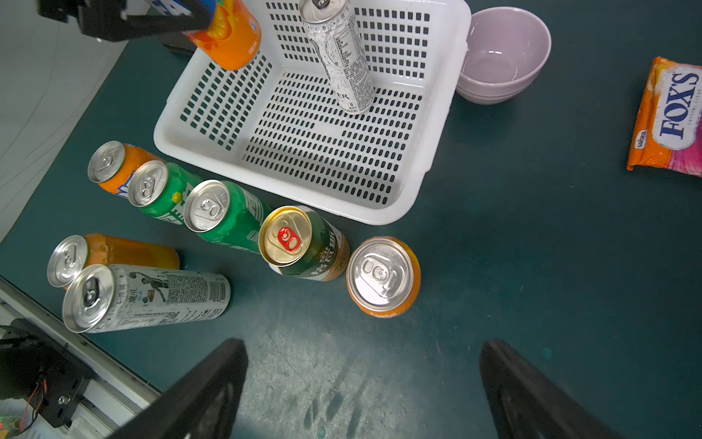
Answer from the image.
- From where this photo was taken, how far away is pixel <431, 372>?
- 277 mm
- From where this photo was taken, how far away is pixel <568, 78>?
- 344 mm
- From where this photo was taken, how far away is pixel <572, 379>?
- 250 mm
